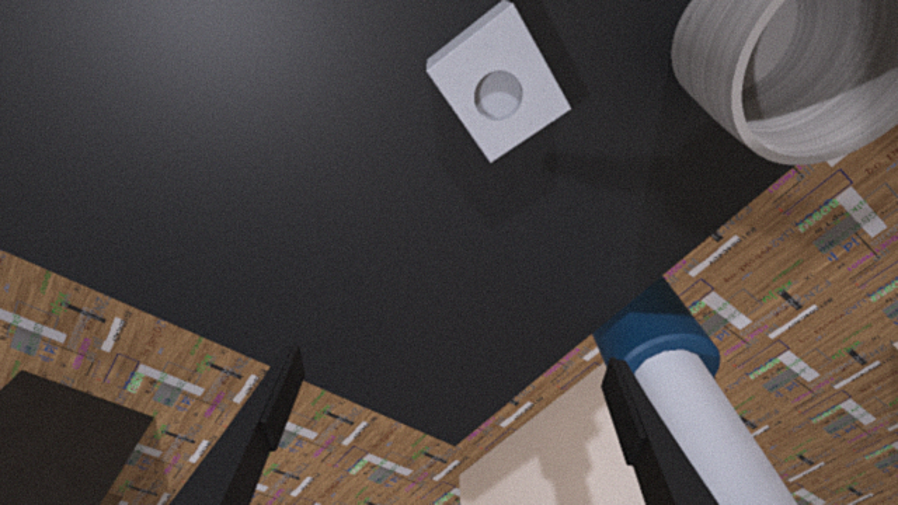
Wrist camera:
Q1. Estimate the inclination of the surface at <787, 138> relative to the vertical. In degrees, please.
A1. about 6 deg

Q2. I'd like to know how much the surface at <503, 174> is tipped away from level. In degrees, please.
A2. about 0 deg

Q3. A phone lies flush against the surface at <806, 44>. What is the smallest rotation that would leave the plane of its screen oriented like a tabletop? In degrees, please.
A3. about 81 deg

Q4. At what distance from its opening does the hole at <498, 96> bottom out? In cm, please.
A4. about 0.7 cm

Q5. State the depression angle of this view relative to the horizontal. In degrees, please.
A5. about 57 deg

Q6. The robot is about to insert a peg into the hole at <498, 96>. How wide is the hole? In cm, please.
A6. about 2.6 cm

